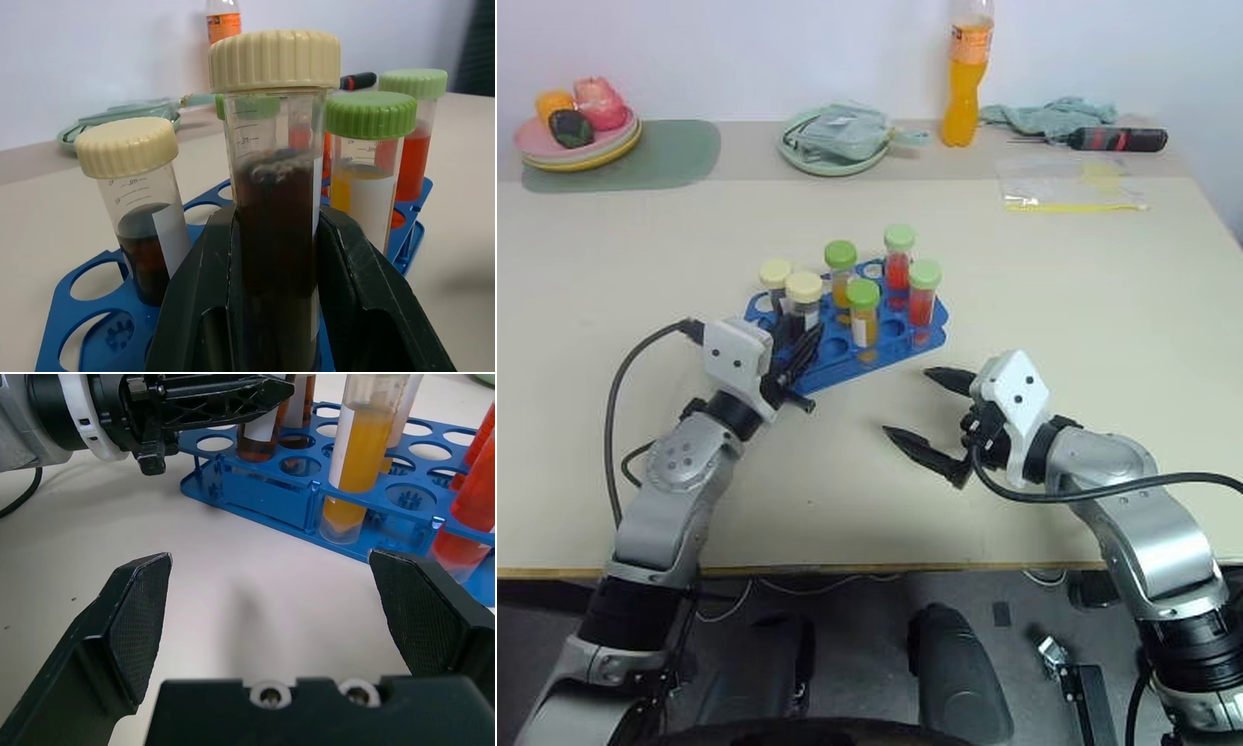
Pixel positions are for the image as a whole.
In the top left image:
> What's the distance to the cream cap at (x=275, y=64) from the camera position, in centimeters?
about 6.3cm
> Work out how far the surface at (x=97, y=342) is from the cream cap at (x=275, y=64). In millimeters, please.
about 167mm
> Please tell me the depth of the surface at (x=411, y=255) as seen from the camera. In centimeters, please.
about 20.2cm
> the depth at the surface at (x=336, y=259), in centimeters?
about 6.9cm
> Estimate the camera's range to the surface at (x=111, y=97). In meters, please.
about 0.569m
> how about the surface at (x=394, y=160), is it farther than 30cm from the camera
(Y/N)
N
